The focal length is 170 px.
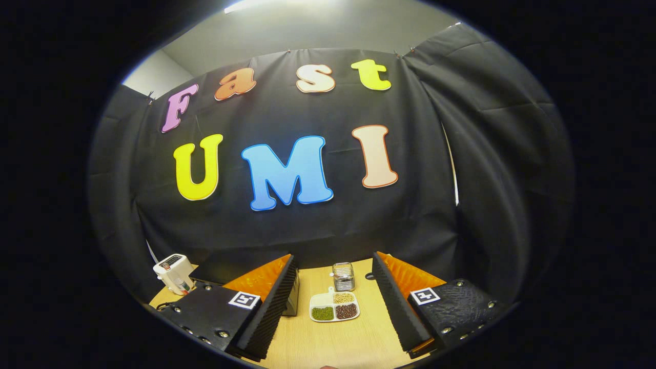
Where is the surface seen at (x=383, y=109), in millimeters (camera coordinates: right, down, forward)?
(250, -410, 644)

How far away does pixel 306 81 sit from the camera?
0.594 metres

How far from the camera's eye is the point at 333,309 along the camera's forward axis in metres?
0.378

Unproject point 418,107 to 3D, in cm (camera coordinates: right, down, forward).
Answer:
(45.3, -46.2, 63.5)

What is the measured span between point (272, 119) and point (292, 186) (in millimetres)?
331

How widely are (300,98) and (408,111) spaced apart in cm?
51.4

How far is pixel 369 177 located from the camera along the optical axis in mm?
663

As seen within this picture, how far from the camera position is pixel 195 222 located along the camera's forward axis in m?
0.585

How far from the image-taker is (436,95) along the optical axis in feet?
1.896

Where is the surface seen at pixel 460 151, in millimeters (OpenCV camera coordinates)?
(635, -203, 581)

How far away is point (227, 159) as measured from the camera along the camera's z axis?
58.7cm

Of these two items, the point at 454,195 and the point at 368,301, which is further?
the point at 454,195

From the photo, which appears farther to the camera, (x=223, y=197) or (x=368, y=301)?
(x=223, y=197)

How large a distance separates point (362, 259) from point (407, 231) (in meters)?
0.269

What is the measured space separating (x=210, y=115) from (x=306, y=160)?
0.551 metres

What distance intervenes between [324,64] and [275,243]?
3.281 ft

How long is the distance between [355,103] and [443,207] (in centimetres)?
70.9

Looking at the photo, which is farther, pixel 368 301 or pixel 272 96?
pixel 272 96

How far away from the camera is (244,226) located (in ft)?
2.049

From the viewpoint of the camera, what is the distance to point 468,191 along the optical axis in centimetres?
57.7

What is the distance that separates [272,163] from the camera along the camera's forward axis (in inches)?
24.10
